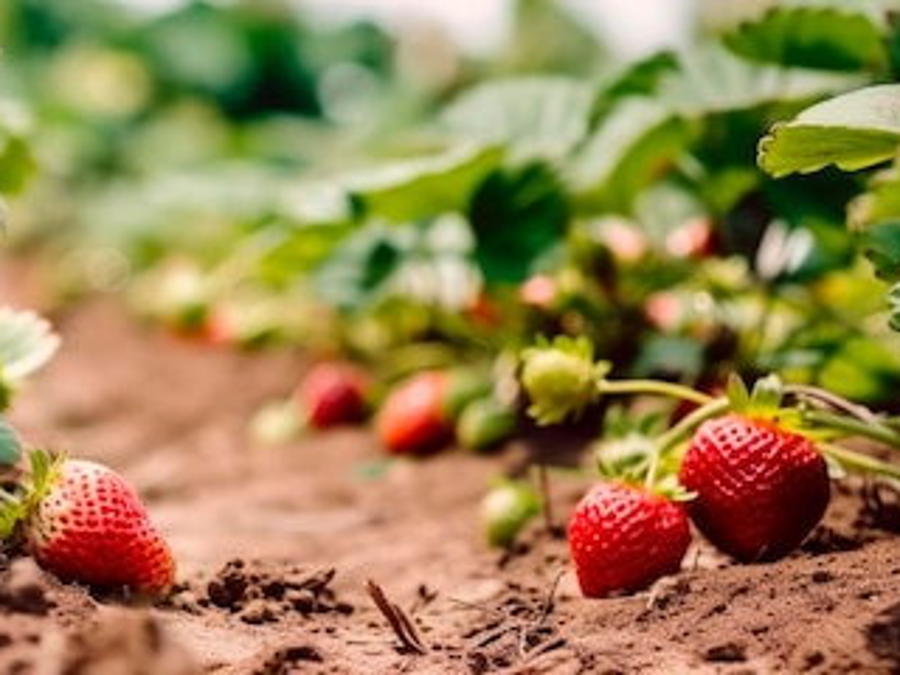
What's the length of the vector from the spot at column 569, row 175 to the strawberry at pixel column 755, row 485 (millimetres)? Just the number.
283
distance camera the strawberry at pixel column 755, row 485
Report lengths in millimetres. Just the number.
709
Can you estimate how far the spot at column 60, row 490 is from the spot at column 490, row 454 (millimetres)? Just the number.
318
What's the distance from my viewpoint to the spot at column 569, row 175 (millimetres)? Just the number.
974
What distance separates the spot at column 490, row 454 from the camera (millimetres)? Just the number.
978
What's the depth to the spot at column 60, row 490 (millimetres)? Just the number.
686
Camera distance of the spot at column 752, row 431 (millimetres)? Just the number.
713
